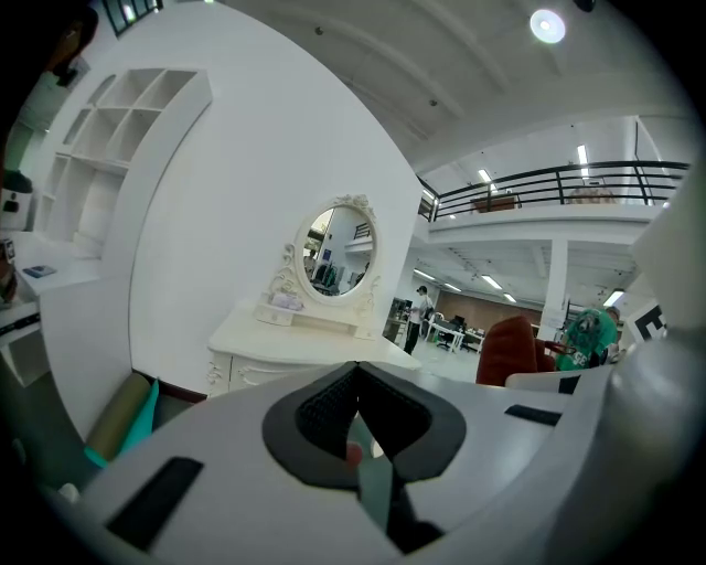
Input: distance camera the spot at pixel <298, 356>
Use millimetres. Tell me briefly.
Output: Approximately 538 mm.
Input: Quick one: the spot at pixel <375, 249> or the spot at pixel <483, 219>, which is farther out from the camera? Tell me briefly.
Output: That would be the spot at pixel <483, 219>.
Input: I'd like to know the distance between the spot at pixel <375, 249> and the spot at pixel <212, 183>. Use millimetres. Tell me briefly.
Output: Looks like 1012 mm.
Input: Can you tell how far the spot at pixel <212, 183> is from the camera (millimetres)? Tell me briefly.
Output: Depth: 627 mm.
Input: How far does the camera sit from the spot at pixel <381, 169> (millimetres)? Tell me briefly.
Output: Its depth is about 1030 mm.
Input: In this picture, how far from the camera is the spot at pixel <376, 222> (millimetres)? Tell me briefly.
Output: Around 1019 mm.
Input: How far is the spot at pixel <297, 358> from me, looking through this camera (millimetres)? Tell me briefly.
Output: 529 mm, roughly.
